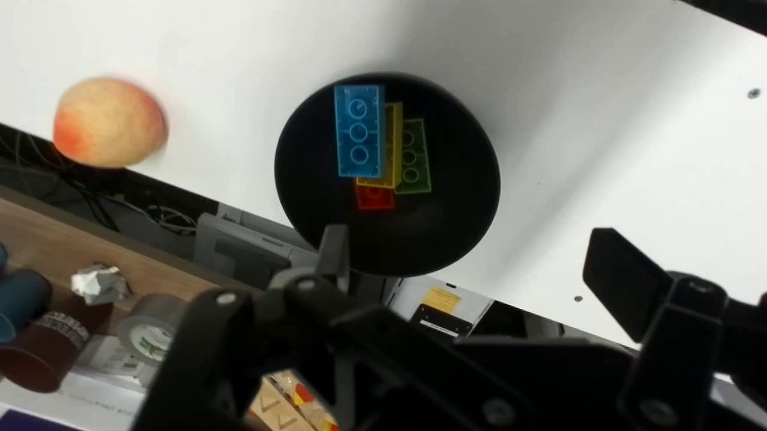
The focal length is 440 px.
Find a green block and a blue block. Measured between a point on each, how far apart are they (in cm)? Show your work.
Green block: at (416, 178), depth ≈ 37.4 cm
Blue block: at (361, 111), depth ≈ 27.8 cm
Offset in the image plane ≈ 5.4 cm
Depth offset = 37.4 - 27.8 = 9.6 cm
Straight-line distance = √(offset in the image plane² + depth offset²) = √(5.4² + 9.6²) = 11.0 cm
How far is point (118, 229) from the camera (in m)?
1.484
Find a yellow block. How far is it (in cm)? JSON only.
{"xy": [395, 141], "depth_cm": 32.7}
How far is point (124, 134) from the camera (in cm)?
35.1
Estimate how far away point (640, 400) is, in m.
0.070
